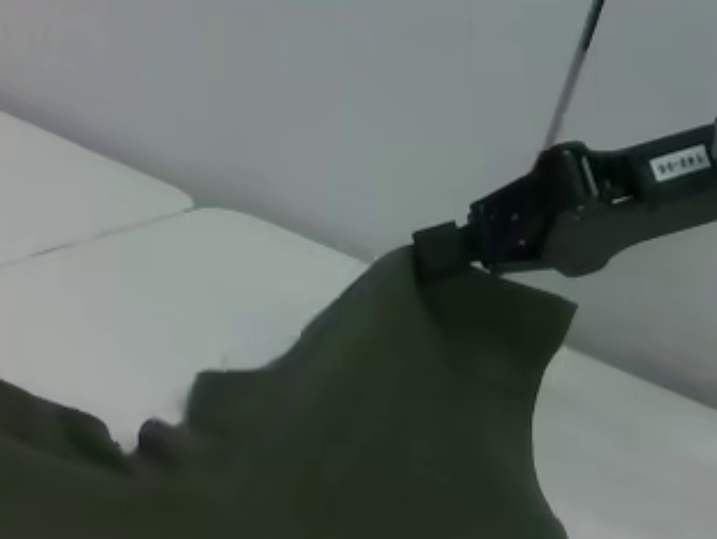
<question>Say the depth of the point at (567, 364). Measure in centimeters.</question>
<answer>75.8 centimeters</answer>
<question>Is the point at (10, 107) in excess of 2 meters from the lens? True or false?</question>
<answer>false</answer>
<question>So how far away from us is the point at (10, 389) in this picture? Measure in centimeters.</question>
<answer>49.9 centimeters</answer>
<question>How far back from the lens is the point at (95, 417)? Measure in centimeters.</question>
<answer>53.2 centimeters</answer>
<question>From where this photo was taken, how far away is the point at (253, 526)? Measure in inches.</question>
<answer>18.1 inches</answer>
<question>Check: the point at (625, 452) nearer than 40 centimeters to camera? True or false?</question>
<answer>false</answer>
